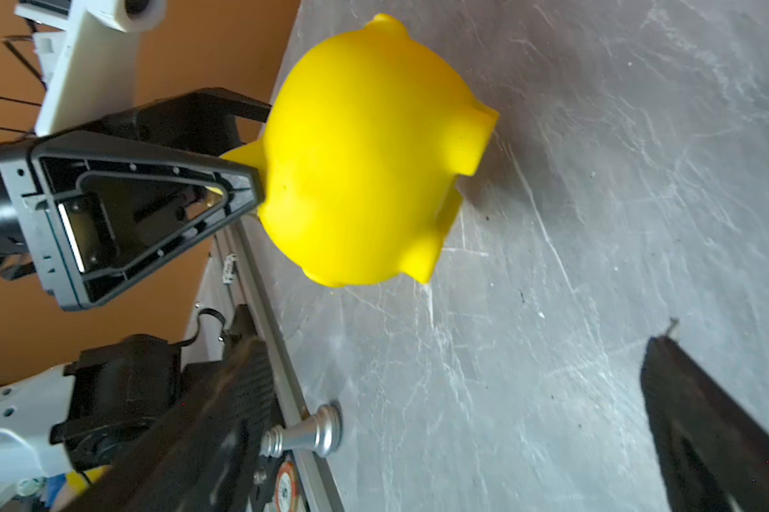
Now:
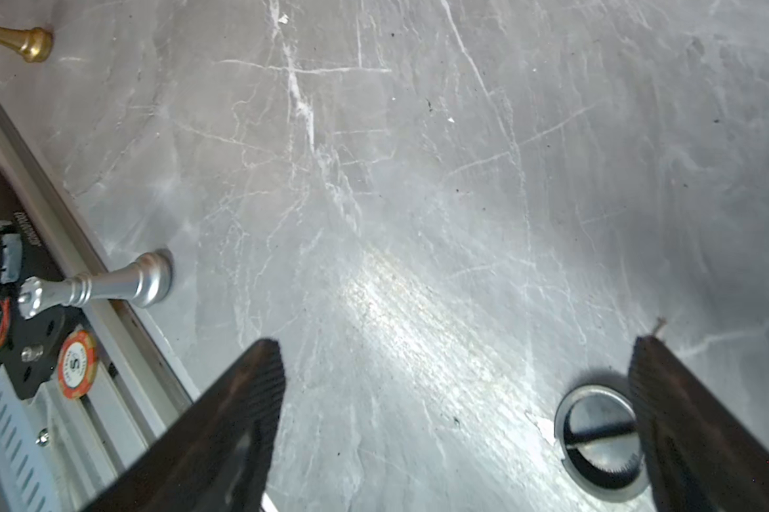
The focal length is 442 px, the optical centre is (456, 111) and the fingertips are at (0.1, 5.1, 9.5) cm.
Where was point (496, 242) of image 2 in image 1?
[594, 469]
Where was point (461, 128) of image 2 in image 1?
[551, 325]
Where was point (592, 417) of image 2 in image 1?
out of view
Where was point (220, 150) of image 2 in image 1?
[369, 315]
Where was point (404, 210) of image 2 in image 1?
[507, 409]
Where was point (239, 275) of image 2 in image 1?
[384, 442]
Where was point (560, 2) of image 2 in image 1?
[634, 193]
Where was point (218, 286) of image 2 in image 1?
[370, 449]
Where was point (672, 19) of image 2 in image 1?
[763, 220]
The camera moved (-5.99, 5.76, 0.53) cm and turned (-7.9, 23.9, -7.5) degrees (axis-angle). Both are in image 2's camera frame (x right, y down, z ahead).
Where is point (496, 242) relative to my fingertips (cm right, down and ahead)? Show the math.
In image 1: (594, 469)
Lens distortion: small
Corrected for the turn = (594, 469) rotated by (7.9, -23.9, 7.5) degrees = (363, 374)
Parallax in x = 363 − 496 = -133 px
Pixels from centre = 363 − 456 = -93 px
Depth = (focal length × move right − pixels from centre × move ahead) ÷ parallax = (442 × (-5.99) − (-93) × 0.53) ÷ (-133) = (-2647.58 − (-49.29)) ÷ (-133) = -2598.29 ÷ (-133) = 19.5 cm
Right of the camera ≈ 1.8 cm
Down from the camera ≈ 5.4 cm
From the fingertips = (right, down, depth) − fingertips = (1.8, 5.4, 19.5) − (0.1, 5.1, 9.5) = (1.7, 0.3, 10.0) cm
Would closing now pinch that exact spot? no
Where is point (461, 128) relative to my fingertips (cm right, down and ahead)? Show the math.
In image 1: (551, 325)
Lens distortion: small, but non-square pixels can throw off triangulation
Depth ≈ 21.8 cm
Right of the camera = (x − centre x) × depth ÷ focal length = (461 − 456) × 21.8 ÷ 442 = 0.2 cm
Down from the camera = (y − centre y) × depth ÷ focal length = (128 − 111) × 21.8 ÷ 442 = 0.8 cm
From the fingertips = (right, down, depth) − fingertips = (0.2, 0.8, 21.8) − (0.1, 5.1, 9.5) = (0.1, -4.3, 12.3) cm
Would closing now pinch that exact spot? no
